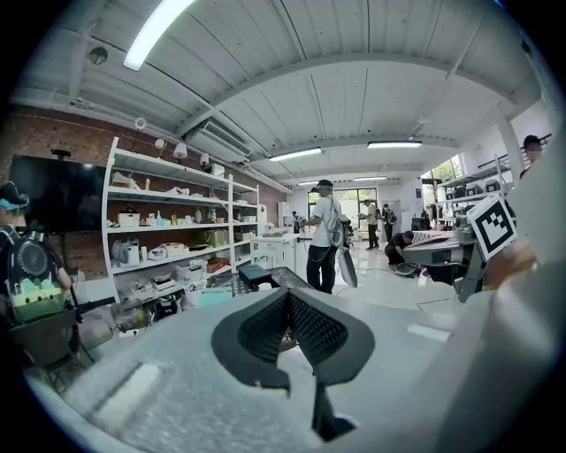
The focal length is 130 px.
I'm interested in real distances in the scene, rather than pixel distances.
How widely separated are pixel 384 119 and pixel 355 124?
1.847ft

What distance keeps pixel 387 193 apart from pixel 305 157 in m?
4.307

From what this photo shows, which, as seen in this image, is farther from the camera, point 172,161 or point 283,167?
point 283,167

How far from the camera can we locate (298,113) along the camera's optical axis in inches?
74.59

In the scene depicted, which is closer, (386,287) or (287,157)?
(386,287)

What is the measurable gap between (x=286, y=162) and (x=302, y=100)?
2372mm

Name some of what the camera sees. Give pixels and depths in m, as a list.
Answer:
- box [253,276]: 0.783 m

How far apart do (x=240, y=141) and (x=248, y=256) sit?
2657mm

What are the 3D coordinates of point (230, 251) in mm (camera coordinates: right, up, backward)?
(-1051, -538, -2478)

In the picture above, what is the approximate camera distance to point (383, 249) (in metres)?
3.735

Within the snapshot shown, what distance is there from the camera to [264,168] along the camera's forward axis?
4.415 metres

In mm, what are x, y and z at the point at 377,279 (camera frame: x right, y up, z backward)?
(1612, -959, -1965)

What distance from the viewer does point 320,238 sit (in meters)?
1.502

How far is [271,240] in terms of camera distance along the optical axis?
1973 mm

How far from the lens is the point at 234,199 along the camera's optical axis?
11.173 feet

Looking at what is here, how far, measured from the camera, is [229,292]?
625 millimetres

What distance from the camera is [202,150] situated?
233.4cm

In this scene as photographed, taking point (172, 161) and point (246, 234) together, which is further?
point (246, 234)
